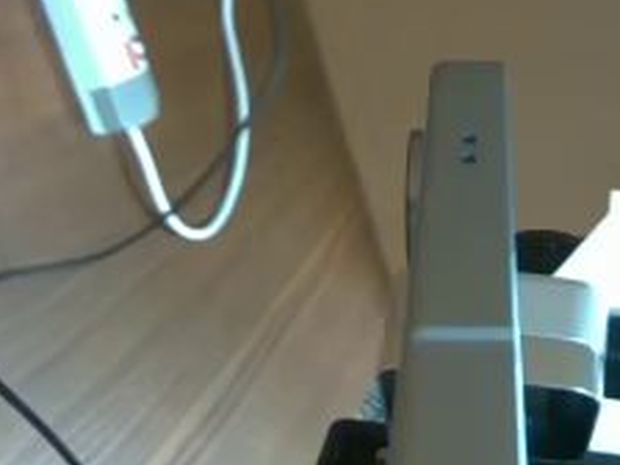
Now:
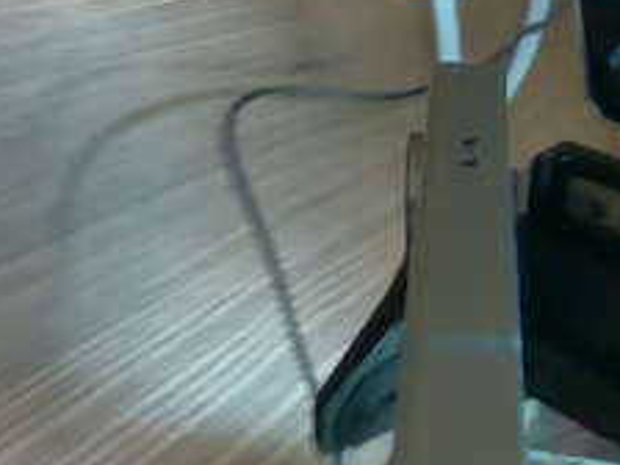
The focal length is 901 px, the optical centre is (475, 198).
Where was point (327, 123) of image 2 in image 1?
[36, 288]
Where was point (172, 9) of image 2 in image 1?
out of view
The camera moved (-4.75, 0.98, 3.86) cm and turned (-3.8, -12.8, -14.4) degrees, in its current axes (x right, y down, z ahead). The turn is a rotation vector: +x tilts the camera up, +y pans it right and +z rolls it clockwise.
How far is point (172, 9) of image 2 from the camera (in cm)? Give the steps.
In image 1: out of view, so can't triangulate
Depth ≈ 39.9 cm
